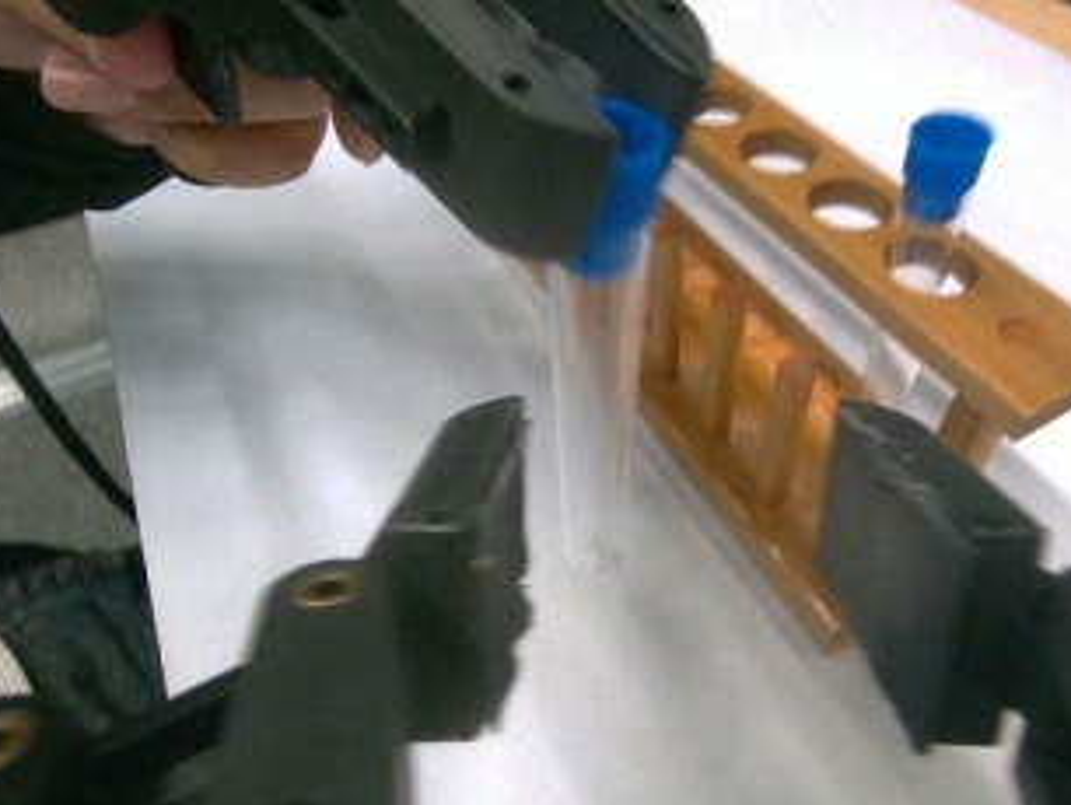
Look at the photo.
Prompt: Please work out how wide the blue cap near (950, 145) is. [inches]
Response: 0.6 inches.

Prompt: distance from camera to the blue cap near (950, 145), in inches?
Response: 6.3 inches.

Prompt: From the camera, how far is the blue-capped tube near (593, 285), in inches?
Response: 4.1 inches.

